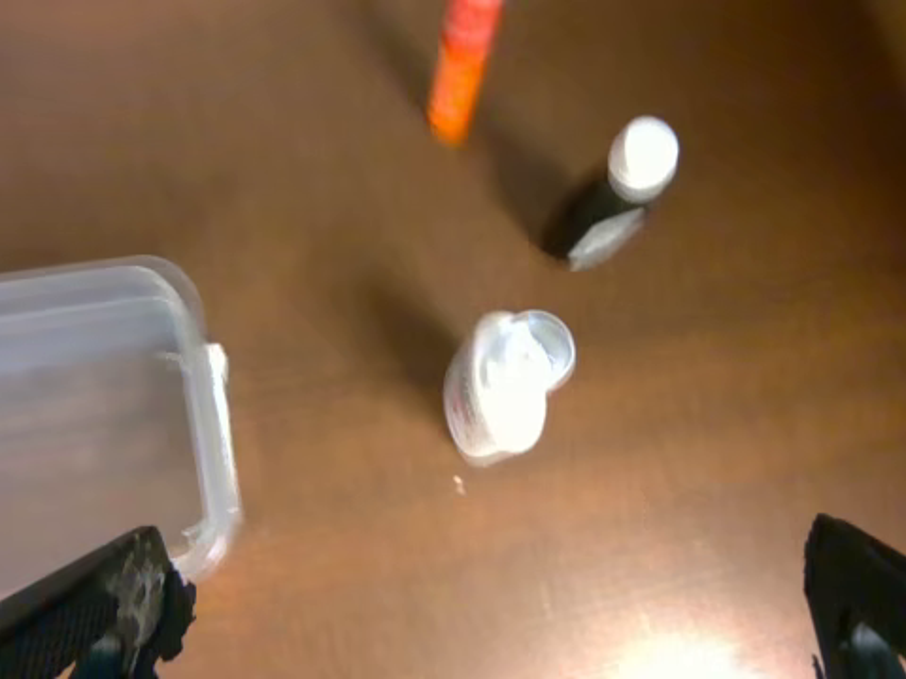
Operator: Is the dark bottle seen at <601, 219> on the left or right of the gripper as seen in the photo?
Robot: Right
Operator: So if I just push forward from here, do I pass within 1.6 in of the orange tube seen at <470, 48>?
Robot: No
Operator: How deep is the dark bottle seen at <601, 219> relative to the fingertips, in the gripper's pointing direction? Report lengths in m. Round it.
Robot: 0.27 m
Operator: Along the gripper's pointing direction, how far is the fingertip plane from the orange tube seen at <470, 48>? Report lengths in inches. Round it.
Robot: 12 in
